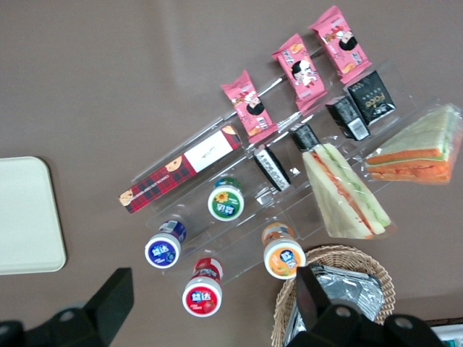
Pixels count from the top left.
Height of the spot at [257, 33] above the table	0.0cm
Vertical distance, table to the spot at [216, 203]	17.1cm
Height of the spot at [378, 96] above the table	12.0cm
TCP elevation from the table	44.0cm
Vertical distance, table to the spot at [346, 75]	5.8cm
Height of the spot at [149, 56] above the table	0.0cm
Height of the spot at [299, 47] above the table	6.7cm
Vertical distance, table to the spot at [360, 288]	8.4cm
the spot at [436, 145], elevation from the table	25.4cm
